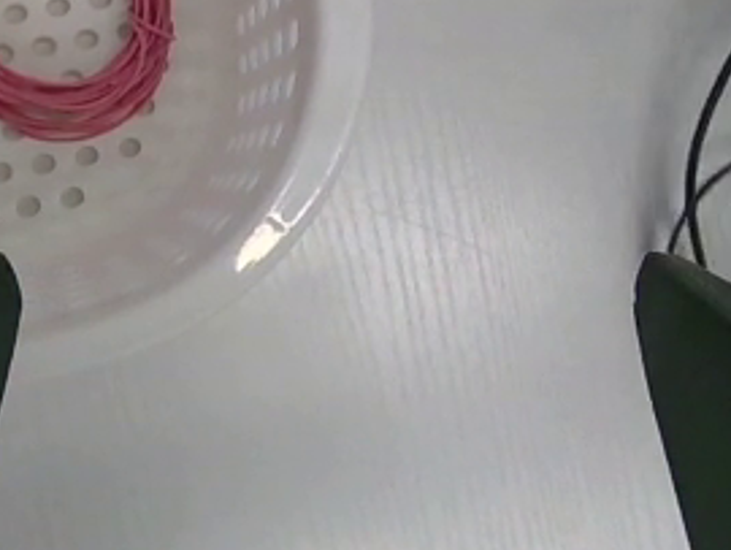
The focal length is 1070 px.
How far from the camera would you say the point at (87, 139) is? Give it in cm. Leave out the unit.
29
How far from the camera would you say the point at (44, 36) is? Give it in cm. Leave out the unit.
29
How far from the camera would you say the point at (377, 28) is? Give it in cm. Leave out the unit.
31
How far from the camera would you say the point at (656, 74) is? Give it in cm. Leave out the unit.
32
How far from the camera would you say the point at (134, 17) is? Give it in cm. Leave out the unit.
28
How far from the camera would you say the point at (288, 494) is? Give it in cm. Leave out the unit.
30
